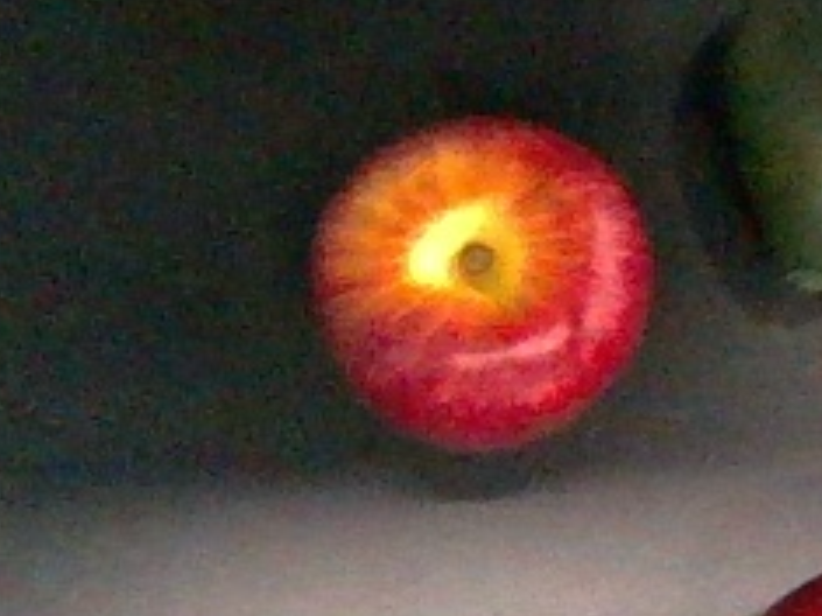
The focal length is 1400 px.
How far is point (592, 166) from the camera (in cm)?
31.1
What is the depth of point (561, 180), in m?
0.302
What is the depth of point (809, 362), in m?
0.342
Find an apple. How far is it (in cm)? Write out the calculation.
Location: (480, 253)
Endpoints: (330, 348), (639, 215)
Size in the image = sqrt((639 - 330)^2 + (348 - 215)^2) = 336 px
Actual size ≈ 7.3 cm
Depth = focal length * actual size / size in the image = 1400 * 7.3 / 336 = 30.4 cm
